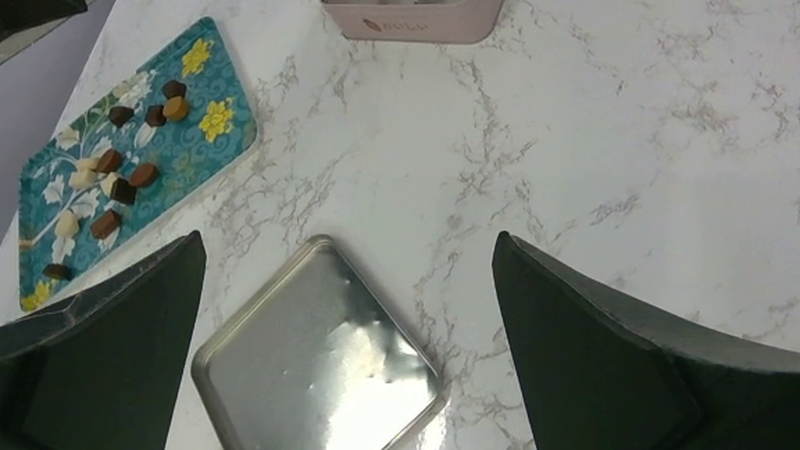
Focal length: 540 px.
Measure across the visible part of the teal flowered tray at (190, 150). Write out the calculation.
Real size ≈ 37.6 cm
Edge pixels: (19, 247), (235, 74)
Size in the image = √((235 − 19)² + (247 − 74)²) = 277 px
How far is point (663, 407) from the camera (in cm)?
6.8
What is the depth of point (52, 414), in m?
0.075
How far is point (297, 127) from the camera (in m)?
0.592
